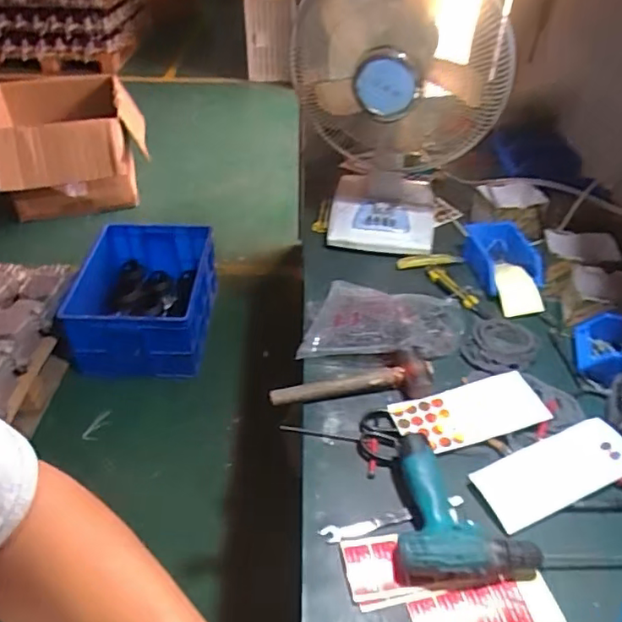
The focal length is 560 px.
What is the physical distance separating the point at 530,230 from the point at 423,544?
83.7 centimetres

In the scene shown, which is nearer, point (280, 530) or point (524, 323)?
point (524, 323)

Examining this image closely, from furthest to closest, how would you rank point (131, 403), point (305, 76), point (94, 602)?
point (131, 403)
point (305, 76)
point (94, 602)

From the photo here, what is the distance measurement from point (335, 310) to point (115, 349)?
1.05 m

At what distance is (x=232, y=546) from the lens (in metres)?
1.49

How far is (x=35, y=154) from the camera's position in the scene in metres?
2.42

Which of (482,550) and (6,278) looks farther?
(6,278)

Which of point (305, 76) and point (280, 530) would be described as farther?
point (280, 530)

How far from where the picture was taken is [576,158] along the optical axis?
1.57m

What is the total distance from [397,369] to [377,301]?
153 mm

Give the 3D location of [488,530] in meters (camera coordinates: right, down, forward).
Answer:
(0.239, 0.296, 0.758)

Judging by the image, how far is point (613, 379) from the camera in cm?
95.5

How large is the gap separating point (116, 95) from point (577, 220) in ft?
7.41

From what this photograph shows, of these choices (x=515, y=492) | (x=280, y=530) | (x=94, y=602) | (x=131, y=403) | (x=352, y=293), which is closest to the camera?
(x=94, y=602)

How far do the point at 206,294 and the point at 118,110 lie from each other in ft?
3.68

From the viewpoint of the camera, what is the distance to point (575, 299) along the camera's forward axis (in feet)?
3.44

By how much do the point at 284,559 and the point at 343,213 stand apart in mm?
899

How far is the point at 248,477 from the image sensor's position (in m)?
1.63

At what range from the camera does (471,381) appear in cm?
97.4

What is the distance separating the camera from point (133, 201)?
8.456 feet

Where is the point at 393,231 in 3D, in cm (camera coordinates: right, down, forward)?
(18.7, -18.0, 127.6)

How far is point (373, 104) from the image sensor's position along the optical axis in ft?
3.45

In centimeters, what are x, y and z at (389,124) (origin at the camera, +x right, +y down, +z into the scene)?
(15.3, -36.6, 110.1)
